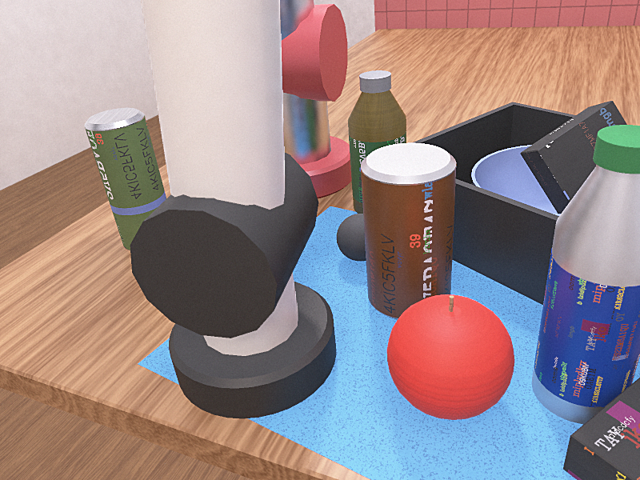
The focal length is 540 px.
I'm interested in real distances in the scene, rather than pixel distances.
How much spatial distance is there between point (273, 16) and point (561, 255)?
0.19 metres

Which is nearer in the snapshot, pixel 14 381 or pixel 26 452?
pixel 14 381

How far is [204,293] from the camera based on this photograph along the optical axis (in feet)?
1.01

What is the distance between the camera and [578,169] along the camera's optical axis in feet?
1.46

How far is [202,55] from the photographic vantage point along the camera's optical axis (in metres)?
0.25

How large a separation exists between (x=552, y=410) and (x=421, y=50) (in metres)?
0.99

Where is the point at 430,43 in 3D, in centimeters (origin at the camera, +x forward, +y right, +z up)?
(122.7, 25.1, 44.5)

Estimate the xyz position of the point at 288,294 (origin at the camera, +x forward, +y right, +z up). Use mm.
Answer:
(349, -20, -35)

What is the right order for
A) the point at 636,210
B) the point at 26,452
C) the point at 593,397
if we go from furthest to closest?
the point at 26,452, the point at 593,397, the point at 636,210

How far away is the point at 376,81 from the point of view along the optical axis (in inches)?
19.63

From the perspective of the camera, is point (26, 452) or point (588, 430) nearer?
point (588, 430)

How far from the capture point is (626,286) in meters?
0.27

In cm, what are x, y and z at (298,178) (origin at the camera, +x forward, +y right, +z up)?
(34.8, -1.4, 4.0)

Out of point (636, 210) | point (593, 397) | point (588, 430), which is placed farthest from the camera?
point (593, 397)

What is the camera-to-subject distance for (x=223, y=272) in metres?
0.29

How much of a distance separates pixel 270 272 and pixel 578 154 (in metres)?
0.30

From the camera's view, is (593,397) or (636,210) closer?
(636,210)

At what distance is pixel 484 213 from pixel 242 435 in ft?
0.81

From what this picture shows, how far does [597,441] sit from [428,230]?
0.523 ft

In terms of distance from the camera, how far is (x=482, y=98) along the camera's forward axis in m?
0.86

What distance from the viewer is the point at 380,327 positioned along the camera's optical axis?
0.41 metres

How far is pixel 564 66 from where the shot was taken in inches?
38.39

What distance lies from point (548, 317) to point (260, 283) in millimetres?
165
